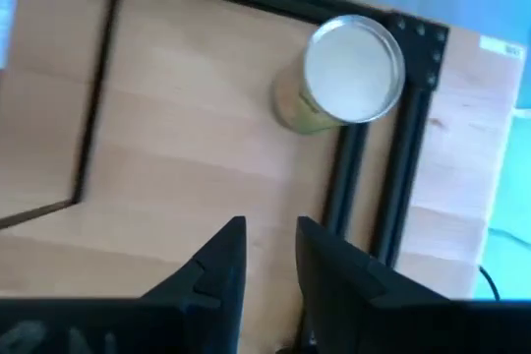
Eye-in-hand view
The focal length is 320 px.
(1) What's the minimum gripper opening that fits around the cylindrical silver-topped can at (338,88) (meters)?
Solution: 0.069 m
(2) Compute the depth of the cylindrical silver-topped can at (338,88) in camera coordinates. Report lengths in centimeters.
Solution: 21.3 cm
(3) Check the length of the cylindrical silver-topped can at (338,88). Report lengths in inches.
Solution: 4.4 in
